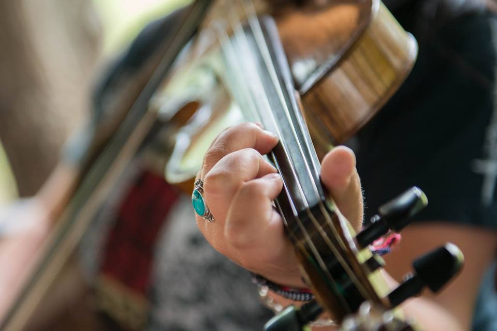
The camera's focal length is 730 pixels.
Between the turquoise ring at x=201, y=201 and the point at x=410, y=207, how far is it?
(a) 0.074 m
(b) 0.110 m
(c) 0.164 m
b
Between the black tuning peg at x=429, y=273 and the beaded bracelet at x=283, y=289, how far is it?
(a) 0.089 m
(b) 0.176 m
a
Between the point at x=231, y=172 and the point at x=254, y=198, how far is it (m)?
0.018 m
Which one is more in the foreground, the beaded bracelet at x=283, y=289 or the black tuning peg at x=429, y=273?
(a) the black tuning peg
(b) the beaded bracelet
a
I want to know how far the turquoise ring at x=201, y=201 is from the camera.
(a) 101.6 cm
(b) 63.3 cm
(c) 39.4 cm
c
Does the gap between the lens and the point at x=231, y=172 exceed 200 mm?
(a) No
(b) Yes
b
